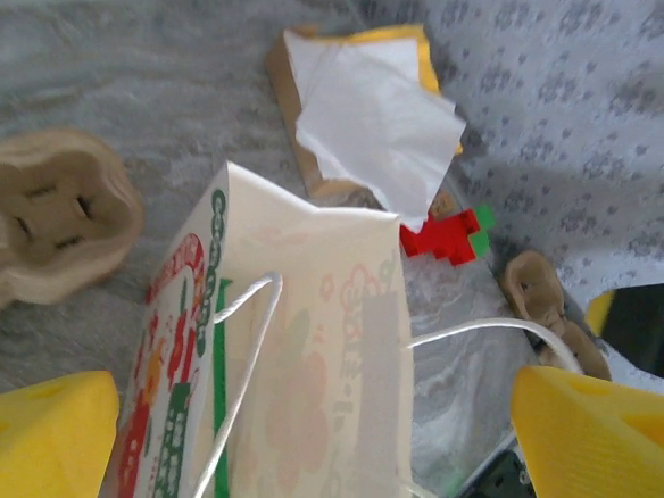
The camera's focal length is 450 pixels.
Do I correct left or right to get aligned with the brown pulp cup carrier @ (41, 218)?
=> left
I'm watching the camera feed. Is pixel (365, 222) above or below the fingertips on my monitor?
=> above
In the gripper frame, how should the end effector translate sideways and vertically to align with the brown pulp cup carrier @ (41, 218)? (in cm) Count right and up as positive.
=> -20.3, -6.7
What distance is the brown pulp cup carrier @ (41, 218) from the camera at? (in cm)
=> 33.3
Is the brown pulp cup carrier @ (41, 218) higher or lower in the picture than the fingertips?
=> higher
